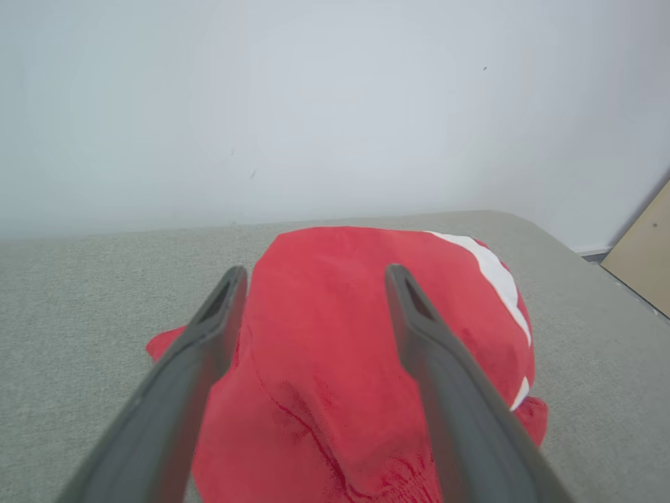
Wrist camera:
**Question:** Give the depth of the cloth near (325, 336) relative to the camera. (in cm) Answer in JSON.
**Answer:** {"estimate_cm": 19}

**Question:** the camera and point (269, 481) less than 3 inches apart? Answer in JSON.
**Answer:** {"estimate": false}

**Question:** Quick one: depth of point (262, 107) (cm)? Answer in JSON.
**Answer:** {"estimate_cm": 50}

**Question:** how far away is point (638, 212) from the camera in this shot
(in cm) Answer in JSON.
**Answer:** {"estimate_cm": 114}

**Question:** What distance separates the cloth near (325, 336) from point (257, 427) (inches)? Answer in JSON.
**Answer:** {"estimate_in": 2}

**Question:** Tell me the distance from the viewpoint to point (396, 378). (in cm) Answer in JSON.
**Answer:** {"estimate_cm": 18}

